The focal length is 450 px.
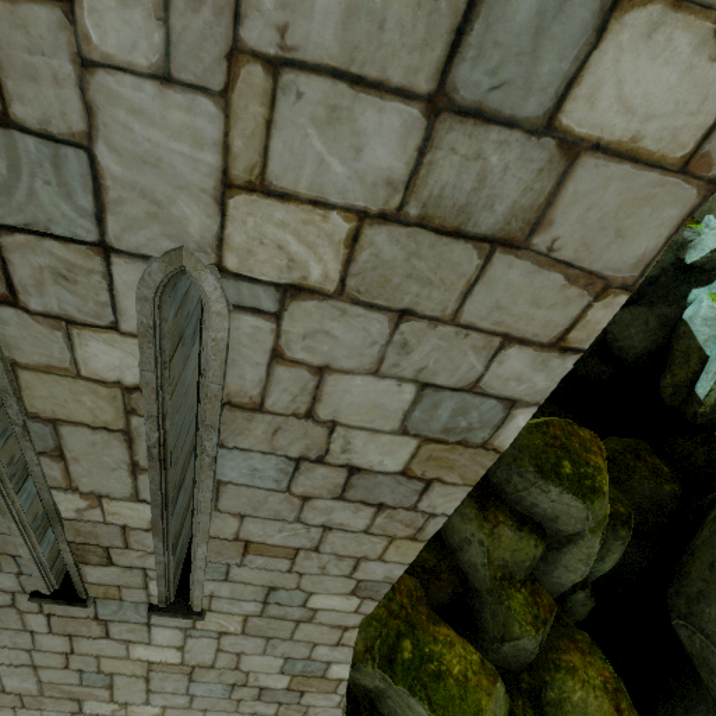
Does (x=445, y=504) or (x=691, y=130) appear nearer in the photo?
(x=691, y=130)

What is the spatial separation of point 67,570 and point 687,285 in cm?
1574

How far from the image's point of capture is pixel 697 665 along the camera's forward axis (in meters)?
8.75

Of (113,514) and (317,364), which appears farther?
(113,514)

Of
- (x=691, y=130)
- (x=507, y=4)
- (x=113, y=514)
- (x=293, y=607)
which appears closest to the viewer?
(x=507, y=4)

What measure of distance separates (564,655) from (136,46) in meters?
11.4

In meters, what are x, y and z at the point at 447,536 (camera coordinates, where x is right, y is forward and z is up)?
(1.89, 9.65, -3.82)

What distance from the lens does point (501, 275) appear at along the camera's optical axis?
1653mm

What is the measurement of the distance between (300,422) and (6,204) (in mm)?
1438

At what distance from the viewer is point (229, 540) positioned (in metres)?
3.02

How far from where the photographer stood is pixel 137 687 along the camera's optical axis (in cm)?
467

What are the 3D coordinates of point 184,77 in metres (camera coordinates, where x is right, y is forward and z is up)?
(-0.48, 1.22, 0.78)

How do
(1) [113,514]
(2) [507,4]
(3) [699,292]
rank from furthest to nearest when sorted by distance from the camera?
(3) [699,292] > (1) [113,514] > (2) [507,4]

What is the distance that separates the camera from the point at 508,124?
1308 millimetres

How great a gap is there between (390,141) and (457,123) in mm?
195

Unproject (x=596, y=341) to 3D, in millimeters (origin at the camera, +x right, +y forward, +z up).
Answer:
(7713, 14901, 540)

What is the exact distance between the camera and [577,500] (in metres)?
8.65

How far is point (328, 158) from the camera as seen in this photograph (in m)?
1.37

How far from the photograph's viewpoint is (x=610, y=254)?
1.60 meters

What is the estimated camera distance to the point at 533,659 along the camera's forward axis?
29.9 feet

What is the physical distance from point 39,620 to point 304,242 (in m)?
4.55

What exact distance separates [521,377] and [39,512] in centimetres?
333

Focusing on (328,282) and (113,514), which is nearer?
(328,282)
